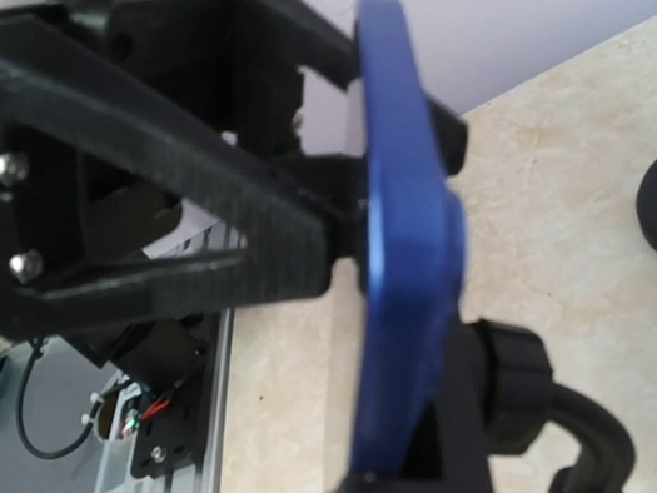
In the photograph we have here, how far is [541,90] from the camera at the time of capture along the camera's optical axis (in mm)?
549

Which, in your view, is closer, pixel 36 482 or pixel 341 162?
pixel 341 162

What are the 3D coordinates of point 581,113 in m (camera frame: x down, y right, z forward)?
(-0.109, 0.206, 0.496)

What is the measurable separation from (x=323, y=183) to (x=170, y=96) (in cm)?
5.0

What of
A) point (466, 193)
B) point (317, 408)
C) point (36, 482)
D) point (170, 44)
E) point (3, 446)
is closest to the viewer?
point (170, 44)

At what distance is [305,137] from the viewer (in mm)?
656

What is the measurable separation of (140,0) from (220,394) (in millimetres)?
394

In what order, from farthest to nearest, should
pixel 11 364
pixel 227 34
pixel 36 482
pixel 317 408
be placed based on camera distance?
pixel 11 364 → pixel 36 482 → pixel 317 408 → pixel 227 34

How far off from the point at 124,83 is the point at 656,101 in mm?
459

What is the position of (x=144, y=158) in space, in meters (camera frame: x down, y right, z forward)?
(-0.015, -0.030, 0.102)

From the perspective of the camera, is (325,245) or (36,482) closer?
(325,245)

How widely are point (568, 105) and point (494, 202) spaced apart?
0.387 feet

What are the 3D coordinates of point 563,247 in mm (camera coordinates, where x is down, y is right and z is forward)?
(0, 156, 408)

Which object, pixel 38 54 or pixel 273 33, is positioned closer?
pixel 38 54

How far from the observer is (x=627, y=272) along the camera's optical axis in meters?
0.36

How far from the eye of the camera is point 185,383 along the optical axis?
514 mm

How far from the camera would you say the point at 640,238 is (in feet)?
1.24

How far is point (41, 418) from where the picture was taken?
62.4cm

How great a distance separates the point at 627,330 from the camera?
33.7cm

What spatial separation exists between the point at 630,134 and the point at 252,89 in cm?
36.1

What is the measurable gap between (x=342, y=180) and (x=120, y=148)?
0.272ft

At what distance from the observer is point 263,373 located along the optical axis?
48.8cm

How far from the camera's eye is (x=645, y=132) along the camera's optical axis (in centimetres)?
43.9
